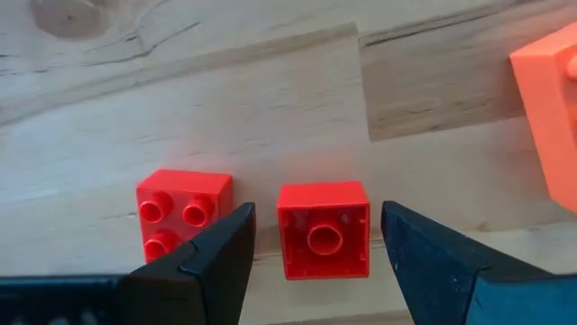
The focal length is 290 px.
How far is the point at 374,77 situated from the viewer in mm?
109

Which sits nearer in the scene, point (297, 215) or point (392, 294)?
point (297, 215)

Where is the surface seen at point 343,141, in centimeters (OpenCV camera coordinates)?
(2.0, -0.9, 11.8)

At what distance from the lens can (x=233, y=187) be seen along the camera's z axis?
0.418 ft

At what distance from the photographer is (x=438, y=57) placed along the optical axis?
0.106 meters

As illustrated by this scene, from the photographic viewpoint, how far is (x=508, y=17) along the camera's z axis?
0.329ft

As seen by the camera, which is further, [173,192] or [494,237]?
[494,237]

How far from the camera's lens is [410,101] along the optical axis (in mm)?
111

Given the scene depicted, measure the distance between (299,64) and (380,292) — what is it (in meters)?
0.112

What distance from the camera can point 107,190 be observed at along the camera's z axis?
0.133 meters

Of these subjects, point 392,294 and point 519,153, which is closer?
point 519,153

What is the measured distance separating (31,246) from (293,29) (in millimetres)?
165

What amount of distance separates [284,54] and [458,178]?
0.086m

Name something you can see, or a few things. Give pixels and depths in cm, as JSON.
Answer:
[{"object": "upturned red block", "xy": [322, 228], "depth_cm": 10.5}]

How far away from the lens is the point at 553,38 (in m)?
0.096

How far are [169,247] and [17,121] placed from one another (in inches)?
3.41

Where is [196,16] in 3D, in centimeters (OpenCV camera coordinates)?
(-3.6, -5.3, 10.6)

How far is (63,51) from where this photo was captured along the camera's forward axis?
0.113 m
